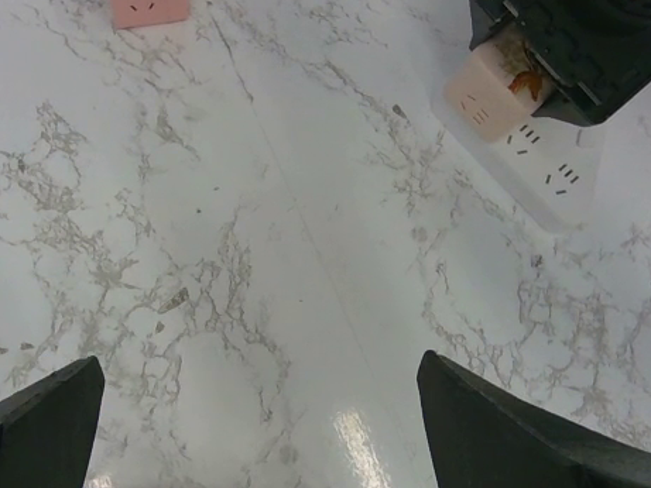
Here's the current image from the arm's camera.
Measured along the approach axis, the fingertips are short of the cube seen at (493, 93) by twenty-six centimetres.
The gap from the gripper tips to the strip seen at (551, 171) is around thirty-six centimetres.
Relative to the jaws, the side-to-side position of the cube seen at (493, 93) is sixteen centimetres right.
